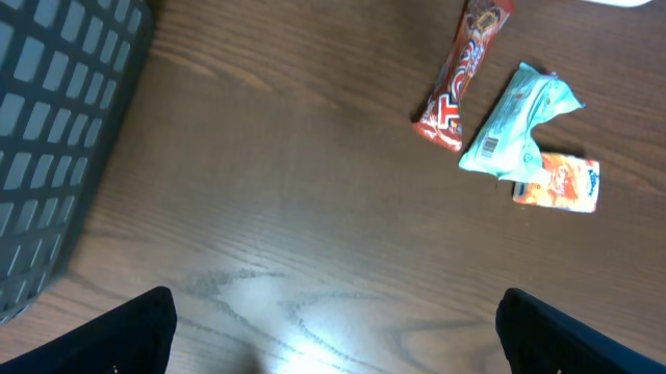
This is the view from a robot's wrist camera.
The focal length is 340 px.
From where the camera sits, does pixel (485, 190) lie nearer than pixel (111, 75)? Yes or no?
no

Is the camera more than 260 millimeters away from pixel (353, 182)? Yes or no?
yes

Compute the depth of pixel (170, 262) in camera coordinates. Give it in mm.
~355 millimeters

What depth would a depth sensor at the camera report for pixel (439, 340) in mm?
~365 millimeters

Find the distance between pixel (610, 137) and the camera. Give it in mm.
~370 millimeters

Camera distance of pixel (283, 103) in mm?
~358 millimeters

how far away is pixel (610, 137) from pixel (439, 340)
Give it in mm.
~292 millimeters

